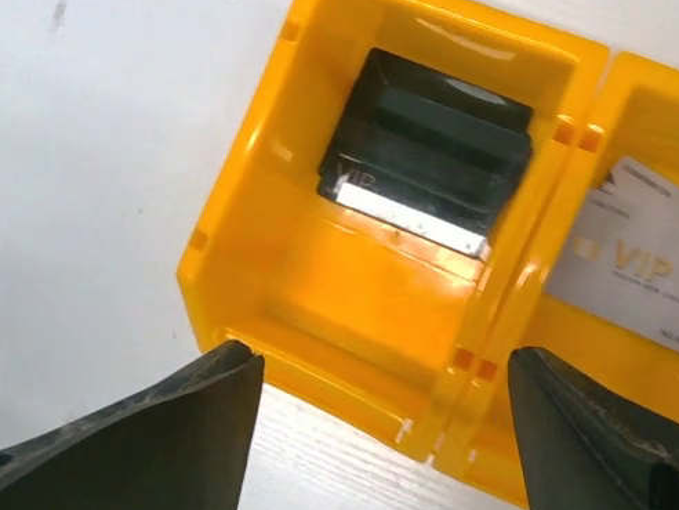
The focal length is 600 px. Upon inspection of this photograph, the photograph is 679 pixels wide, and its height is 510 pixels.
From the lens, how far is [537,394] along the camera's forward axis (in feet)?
0.38

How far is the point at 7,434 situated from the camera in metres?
0.35

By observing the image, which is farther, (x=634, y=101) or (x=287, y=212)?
(x=287, y=212)

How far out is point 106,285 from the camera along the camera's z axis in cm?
33.9

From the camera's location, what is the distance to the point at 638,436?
0.262 ft

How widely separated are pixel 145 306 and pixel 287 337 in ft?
0.30

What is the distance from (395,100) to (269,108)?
7.7cm

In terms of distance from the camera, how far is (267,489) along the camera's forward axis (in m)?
0.31

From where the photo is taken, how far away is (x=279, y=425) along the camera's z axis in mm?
310

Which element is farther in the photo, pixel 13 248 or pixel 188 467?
pixel 13 248

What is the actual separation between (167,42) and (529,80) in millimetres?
202

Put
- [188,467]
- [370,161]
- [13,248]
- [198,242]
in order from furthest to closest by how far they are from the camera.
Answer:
[13,248]
[370,161]
[198,242]
[188,467]

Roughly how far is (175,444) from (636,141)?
0.751ft

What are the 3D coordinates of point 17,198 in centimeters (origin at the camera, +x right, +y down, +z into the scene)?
(-18.3, -3.2, 35.7)

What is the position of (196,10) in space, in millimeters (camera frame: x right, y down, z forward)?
(-76, -132, 335)

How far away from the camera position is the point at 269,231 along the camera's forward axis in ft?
0.93

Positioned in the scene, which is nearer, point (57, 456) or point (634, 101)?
point (57, 456)

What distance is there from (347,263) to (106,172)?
0.15 meters

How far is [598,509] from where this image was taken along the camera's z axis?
0.08 m

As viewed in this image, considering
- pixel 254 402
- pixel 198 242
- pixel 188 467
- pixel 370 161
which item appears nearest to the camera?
pixel 188 467

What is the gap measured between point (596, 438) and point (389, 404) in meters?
0.17

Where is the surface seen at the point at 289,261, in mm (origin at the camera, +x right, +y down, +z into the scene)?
(-25, 4, 310)

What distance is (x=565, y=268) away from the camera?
0.27m
